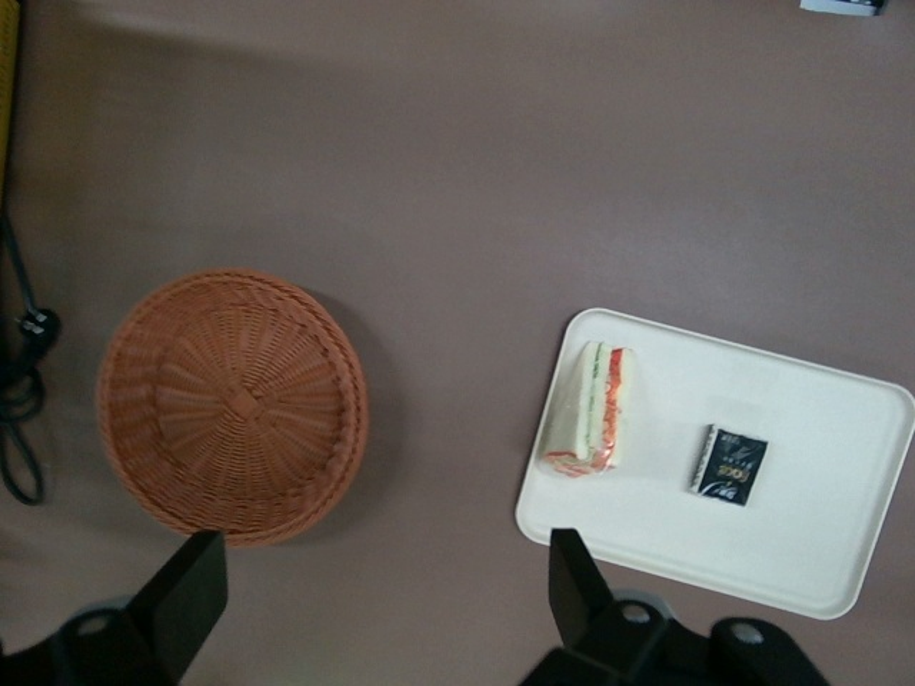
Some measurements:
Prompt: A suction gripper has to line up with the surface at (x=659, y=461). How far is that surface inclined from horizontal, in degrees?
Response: 0

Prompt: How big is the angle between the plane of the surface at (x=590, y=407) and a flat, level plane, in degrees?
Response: 43

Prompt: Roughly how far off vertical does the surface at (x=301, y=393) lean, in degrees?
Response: 89

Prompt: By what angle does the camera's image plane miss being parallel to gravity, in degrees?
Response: 84

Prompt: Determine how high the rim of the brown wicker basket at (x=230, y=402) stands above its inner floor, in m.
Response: 0.045

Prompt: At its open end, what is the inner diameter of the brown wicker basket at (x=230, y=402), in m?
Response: 0.276

